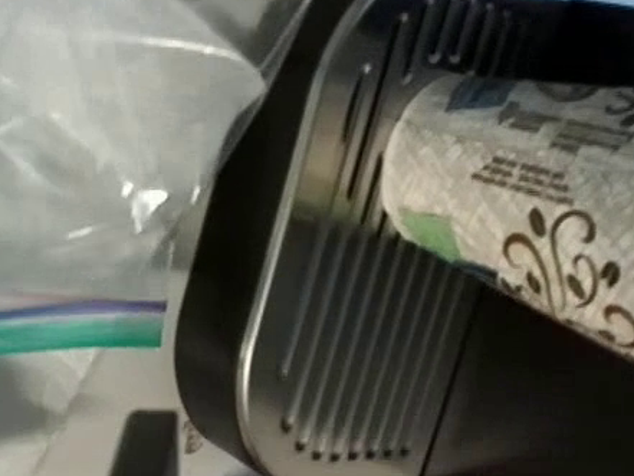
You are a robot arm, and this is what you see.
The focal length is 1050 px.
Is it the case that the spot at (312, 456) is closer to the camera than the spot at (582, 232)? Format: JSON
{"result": false}

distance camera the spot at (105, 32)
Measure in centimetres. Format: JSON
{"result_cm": 31.2}

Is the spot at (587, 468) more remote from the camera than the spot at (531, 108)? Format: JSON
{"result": true}

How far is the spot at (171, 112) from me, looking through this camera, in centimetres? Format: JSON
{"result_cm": 33.2}

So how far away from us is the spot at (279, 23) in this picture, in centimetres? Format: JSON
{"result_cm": 35.2}

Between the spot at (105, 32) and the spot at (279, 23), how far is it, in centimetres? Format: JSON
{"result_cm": 6.4}

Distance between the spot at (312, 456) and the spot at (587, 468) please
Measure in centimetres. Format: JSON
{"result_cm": 10.0}

